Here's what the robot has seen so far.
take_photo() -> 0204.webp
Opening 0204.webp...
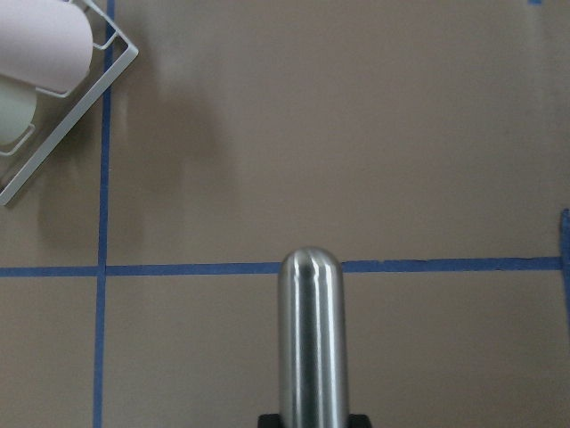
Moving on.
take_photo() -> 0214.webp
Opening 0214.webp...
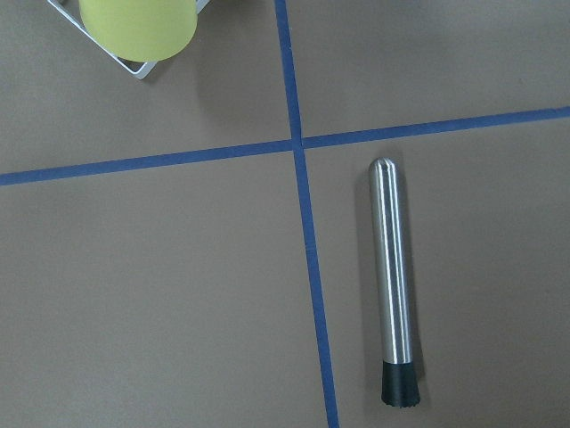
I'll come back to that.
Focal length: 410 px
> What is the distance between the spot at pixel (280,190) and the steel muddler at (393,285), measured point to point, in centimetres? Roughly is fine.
13
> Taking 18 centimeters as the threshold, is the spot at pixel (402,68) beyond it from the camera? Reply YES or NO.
YES
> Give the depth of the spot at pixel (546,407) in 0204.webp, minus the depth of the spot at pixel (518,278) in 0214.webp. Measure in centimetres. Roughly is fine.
-8
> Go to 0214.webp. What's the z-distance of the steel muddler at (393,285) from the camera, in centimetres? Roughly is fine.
36
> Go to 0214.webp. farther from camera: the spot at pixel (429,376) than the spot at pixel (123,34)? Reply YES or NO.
YES
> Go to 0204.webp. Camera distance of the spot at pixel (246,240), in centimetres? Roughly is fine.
37
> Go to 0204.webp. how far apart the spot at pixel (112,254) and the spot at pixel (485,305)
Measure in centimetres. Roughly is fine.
33
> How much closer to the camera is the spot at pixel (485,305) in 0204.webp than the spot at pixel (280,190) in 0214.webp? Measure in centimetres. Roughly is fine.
5
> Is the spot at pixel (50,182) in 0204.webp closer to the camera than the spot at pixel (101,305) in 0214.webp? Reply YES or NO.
NO
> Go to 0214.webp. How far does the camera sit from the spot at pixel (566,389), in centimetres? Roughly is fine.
38
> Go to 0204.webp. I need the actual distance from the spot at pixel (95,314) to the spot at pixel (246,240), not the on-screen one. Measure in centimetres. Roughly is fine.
17
